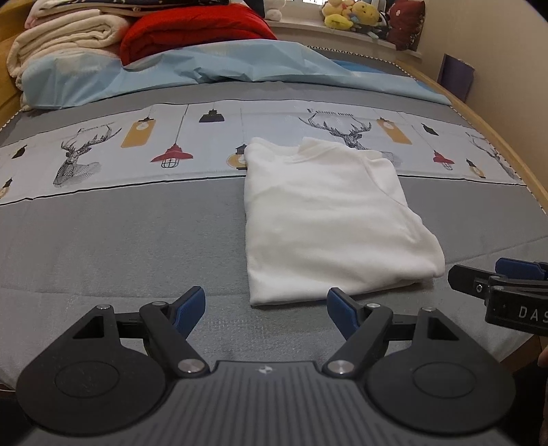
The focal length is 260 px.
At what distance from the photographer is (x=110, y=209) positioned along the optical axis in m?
0.346

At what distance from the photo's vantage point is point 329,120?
0.560m

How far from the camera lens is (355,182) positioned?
347 mm

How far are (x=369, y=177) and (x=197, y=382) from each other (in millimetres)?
363

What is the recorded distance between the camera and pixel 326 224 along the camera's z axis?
0.971ft

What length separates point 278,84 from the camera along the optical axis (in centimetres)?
70.0

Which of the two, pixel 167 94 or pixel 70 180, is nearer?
pixel 70 180

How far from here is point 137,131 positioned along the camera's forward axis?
49.4cm

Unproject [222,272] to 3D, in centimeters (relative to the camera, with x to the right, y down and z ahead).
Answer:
(-5.4, 5.0, 29.5)

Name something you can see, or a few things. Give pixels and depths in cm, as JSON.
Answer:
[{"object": "bed", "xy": [120, 240], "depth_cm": 31.2}]

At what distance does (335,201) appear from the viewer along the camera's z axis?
0.319 meters

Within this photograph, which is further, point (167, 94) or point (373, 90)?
point (373, 90)

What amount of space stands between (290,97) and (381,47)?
104.7 centimetres

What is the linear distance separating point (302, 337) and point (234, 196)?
22.2cm

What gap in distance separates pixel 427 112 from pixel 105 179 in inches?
38.43

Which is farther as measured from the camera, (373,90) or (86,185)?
(373,90)

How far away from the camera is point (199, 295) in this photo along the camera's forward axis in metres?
0.129

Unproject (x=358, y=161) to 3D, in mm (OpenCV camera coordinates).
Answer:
(140, -106, 370)
